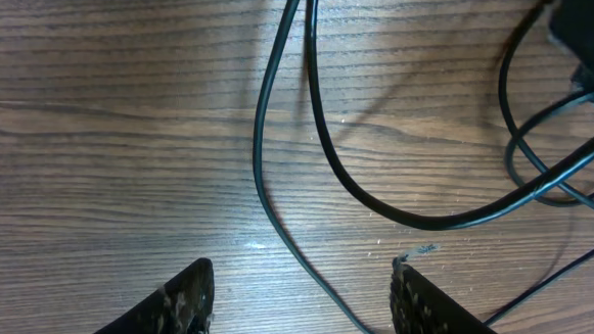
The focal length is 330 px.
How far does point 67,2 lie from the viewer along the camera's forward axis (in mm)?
140

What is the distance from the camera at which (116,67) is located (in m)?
0.152

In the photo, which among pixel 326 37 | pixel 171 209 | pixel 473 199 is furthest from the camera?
pixel 473 199

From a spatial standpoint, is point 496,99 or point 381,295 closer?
point 496,99

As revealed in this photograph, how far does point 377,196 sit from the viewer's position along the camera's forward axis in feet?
0.669

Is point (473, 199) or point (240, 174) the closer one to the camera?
point (240, 174)

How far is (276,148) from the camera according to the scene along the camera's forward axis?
181 millimetres

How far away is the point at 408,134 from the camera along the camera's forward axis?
19.1 cm

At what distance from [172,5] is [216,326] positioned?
0.191 metres

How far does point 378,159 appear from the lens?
0.194 metres

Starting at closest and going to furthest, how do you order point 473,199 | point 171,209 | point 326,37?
point 326,37 < point 171,209 < point 473,199

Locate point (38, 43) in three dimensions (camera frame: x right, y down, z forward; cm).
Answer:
(-11.1, -5.3, 14.4)

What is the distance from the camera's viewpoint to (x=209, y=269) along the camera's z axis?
0.092 meters

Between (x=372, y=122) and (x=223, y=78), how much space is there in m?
0.083

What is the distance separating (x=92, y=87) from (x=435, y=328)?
165mm

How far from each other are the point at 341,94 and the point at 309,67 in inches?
0.91

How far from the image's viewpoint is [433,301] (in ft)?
0.226

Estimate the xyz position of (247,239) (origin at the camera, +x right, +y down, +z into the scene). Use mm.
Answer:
(-29, 43, 199)

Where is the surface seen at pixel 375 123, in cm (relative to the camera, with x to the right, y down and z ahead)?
(4.4, -2.5, 18.5)

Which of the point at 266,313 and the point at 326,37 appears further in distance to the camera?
the point at 266,313

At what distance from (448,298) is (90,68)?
0.166m

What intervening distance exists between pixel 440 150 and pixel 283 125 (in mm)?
98

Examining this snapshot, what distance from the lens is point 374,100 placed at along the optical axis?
180mm
